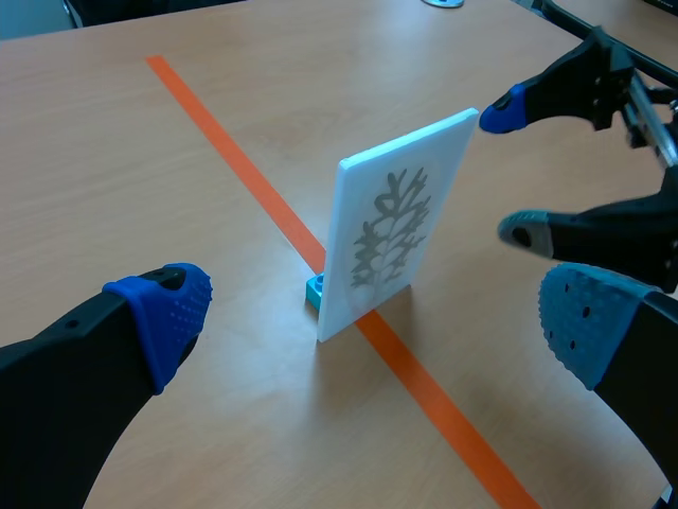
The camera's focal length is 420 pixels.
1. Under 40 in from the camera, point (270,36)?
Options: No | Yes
Yes
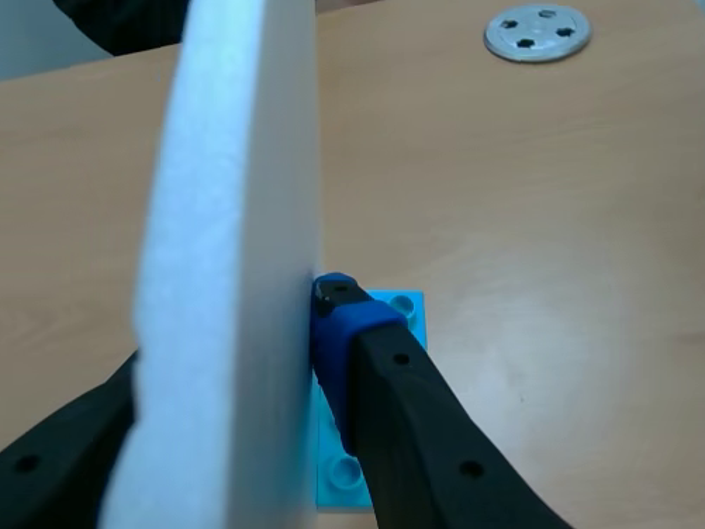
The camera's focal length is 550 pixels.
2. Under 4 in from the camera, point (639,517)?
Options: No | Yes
No
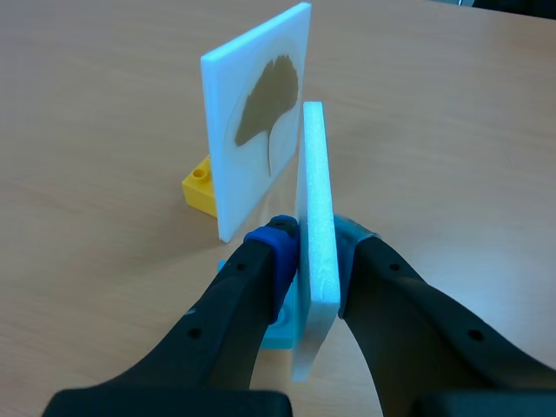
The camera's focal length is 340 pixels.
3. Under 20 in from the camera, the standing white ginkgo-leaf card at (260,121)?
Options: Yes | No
Yes
